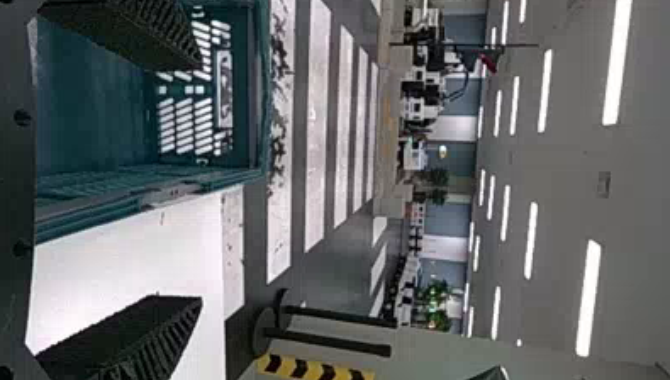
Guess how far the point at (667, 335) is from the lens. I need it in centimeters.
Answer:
approximately 245.5 cm
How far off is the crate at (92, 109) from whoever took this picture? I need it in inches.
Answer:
approximately 15.5 in
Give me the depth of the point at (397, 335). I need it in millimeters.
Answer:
approximately 2903 mm
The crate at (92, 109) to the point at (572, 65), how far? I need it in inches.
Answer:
approximately 218.7 in
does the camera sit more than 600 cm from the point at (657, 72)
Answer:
no
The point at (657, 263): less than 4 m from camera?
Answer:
yes
